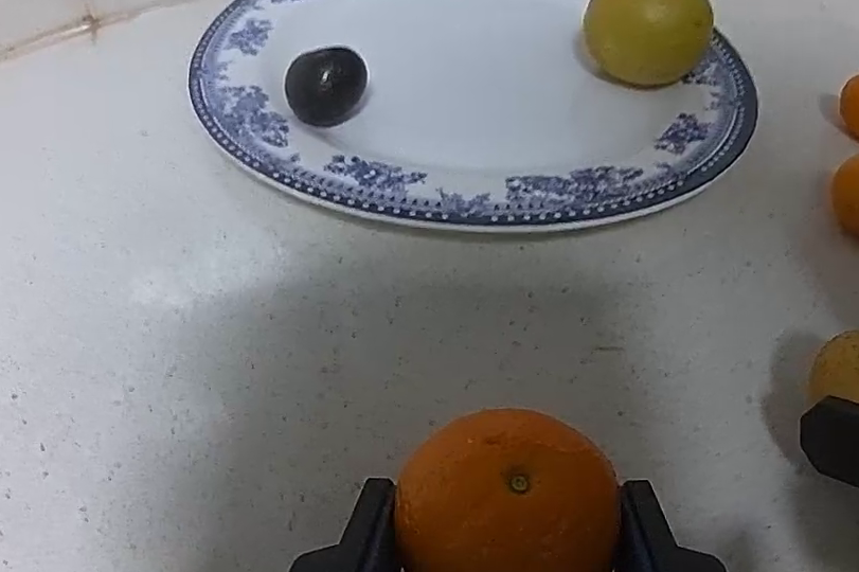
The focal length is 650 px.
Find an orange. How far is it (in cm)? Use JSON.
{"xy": [504, 503], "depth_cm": 9.6}
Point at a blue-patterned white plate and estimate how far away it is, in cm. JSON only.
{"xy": [487, 121], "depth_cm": 21.4}
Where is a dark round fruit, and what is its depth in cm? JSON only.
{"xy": [328, 78], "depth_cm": 19.3}
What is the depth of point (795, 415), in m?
0.160
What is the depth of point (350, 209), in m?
0.168
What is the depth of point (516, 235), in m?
0.186
